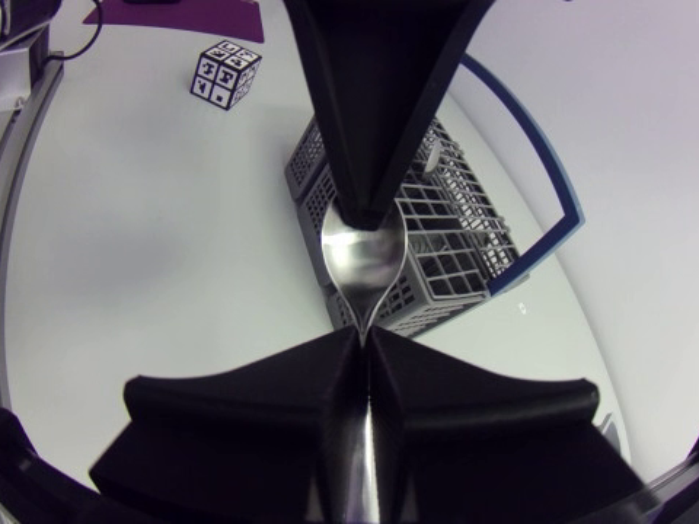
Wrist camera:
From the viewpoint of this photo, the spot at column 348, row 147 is 9.5 cm away.
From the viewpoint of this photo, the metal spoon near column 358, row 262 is 10.7 cm away.
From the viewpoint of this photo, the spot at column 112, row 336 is 19.4 cm away.
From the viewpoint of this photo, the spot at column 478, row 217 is 27.4 cm away.
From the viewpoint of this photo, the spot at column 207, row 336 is 23.4 cm away.
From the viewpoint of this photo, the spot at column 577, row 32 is 48.4 cm away.
